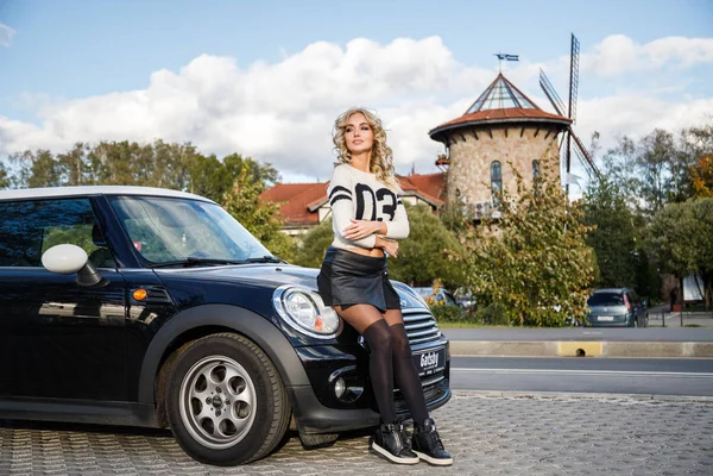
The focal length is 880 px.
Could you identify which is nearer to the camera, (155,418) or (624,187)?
(155,418)

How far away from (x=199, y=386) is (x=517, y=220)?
18040mm

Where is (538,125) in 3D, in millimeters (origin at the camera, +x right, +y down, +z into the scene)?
(12847, -7909, 61656)

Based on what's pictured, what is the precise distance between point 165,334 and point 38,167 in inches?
2758

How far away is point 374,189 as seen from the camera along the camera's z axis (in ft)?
16.6

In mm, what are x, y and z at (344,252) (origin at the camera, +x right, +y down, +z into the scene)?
(-70, 83, 4879)

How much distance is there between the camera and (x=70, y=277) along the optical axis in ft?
17.0

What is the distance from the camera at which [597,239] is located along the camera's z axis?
5394 cm

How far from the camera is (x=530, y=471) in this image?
14.7 feet

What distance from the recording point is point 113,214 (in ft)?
17.9

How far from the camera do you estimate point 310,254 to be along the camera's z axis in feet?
162

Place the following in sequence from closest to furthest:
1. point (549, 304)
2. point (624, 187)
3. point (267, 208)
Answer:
point (549, 304) < point (267, 208) < point (624, 187)

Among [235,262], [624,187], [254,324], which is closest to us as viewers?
[254,324]

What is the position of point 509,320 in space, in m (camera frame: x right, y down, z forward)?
(3.76, 2.03, 21.56)

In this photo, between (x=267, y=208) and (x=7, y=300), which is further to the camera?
(x=267, y=208)

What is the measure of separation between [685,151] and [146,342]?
68.2 meters

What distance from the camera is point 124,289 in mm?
5020

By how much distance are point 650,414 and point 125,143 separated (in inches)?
2791

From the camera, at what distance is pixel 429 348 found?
17.7 ft

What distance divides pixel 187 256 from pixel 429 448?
76.1 inches

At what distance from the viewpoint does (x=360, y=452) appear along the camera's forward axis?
5.13 m

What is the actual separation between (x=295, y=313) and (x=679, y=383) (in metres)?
5.61

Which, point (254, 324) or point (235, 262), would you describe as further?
point (235, 262)
